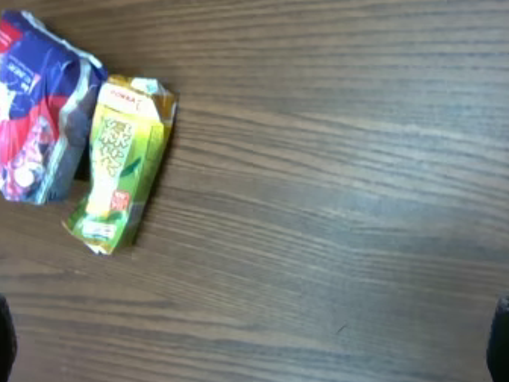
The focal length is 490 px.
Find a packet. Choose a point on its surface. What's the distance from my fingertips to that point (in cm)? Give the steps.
Where the fingertips would meet: at (247, 322), depth ≈ 9.5 cm
Packet: at (134, 118), depth ≈ 38.3 cm
Ahead = object depth - fingertip depth = 38.3 - 9.5 = 28.8 cm
Right of the fingertips ≈ -8.9 cm
Down from the fingertips ≈ -5.2 cm
Distance = √(ahead² + right² + down²) = √(28.8² + (-8.9)² + (-5.2)²) = 30.6 cm
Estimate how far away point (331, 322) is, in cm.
35.1
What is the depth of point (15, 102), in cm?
39.2
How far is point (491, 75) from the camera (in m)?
0.331
